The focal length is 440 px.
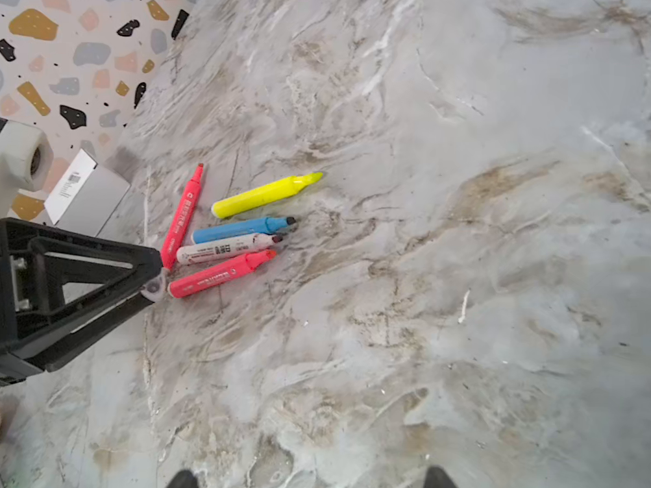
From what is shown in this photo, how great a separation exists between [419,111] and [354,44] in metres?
0.127

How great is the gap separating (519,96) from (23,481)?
0.545m

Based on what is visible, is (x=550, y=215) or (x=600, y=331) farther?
(x=550, y=215)

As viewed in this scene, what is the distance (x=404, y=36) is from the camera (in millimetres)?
380

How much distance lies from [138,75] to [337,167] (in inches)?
21.97

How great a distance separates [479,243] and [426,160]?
2.97 inches

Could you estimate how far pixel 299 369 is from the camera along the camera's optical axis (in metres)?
0.293

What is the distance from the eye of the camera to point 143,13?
2.420 feet

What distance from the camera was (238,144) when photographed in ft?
1.515

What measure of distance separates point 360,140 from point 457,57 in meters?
0.092

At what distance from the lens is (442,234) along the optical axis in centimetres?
27.6

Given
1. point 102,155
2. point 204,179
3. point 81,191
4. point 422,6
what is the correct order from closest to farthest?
point 422,6, point 204,179, point 81,191, point 102,155

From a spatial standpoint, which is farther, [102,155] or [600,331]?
[102,155]

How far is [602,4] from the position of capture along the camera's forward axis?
0.927 feet

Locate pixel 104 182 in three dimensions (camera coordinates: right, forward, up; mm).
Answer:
(-286, 554, 74)

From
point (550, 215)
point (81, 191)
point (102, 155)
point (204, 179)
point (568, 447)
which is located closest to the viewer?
point (568, 447)

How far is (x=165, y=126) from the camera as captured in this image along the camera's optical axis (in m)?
0.591

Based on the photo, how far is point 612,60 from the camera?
0.859 ft

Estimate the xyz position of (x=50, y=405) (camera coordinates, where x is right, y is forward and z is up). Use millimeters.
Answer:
(-294, 454, -160)

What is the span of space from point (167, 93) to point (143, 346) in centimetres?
38.1

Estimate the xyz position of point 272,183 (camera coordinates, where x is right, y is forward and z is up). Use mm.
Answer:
(-47, 377, 49)

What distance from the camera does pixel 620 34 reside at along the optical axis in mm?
267

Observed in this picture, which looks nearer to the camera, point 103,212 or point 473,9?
point 473,9
